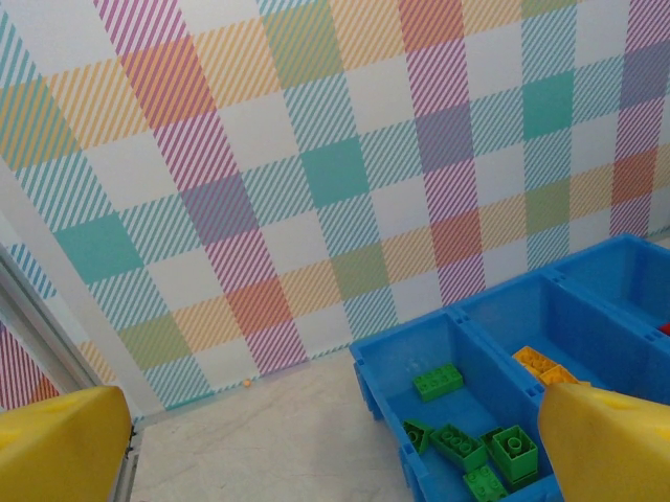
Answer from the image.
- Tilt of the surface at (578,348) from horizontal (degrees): 88°
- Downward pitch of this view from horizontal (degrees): 29°
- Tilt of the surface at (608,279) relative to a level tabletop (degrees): 87°
